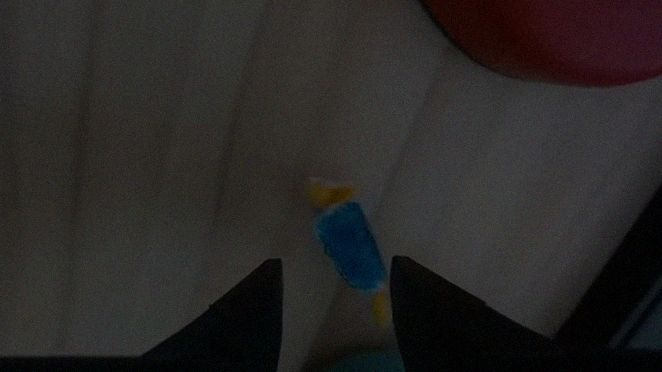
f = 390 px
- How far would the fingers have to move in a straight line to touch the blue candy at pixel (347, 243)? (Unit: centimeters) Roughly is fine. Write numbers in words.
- two centimetres
